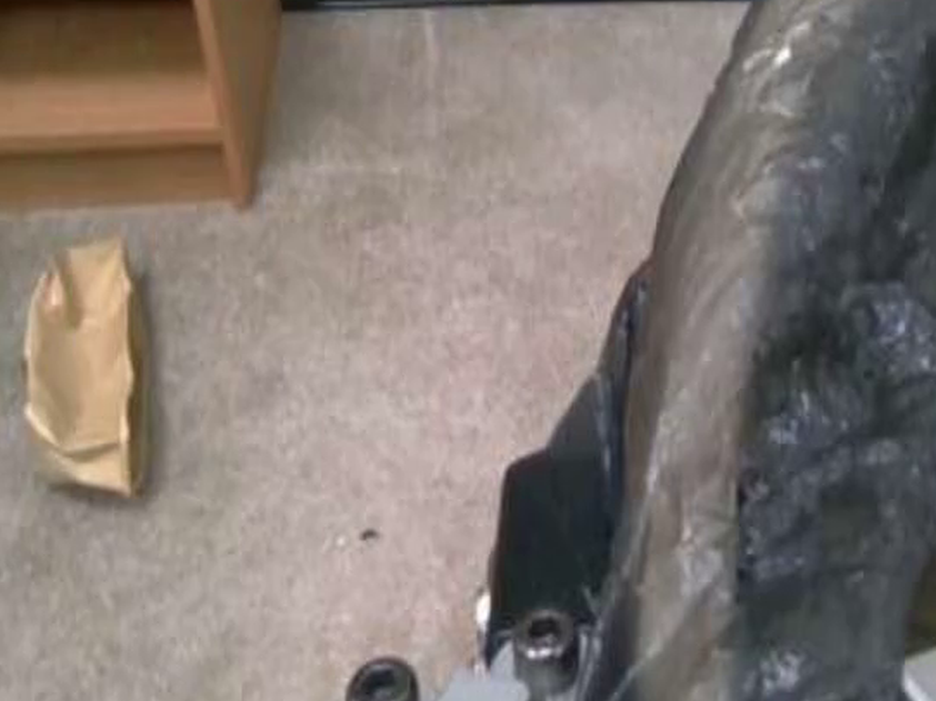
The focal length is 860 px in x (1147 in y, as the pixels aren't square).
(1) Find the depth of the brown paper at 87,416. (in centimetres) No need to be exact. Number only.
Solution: 67
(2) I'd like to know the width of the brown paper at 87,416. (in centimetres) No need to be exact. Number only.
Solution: 9
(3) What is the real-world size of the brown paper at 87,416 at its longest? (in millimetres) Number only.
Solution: 194
